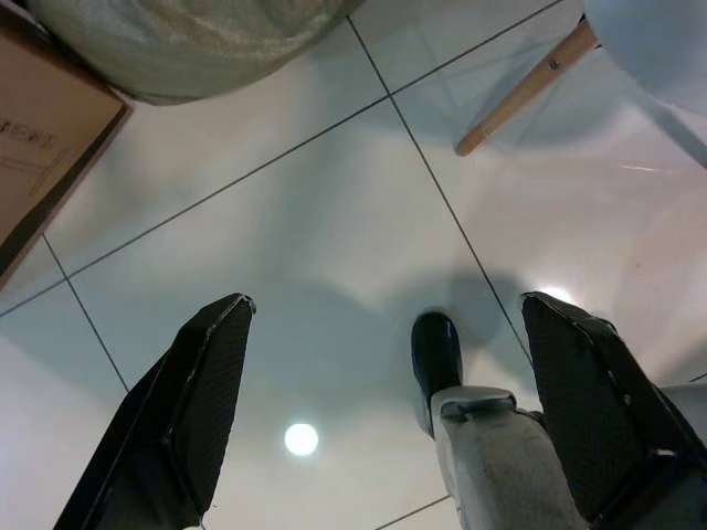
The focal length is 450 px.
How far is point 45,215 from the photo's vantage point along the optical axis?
0.69 meters

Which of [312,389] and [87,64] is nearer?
[87,64]

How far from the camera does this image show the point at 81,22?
0.43m

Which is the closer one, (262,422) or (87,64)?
(87,64)

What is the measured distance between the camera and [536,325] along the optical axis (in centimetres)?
10.6

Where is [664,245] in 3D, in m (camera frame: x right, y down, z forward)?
(0.430, -0.026, 0.627)

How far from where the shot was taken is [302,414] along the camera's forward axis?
0.68 meters

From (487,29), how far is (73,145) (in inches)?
23.48

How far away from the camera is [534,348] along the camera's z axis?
0.11 metres

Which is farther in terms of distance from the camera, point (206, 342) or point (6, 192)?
point (6, 192)

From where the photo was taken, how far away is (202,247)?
2.266 feet

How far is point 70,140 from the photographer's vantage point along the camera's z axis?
602 mm

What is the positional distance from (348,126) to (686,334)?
56.9 cm

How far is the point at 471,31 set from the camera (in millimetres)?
630

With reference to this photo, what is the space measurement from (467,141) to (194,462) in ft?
2.04

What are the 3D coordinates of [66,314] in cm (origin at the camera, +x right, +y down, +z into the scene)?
(-46.4, 8.0, 71.4)

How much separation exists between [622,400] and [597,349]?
0.01 metres
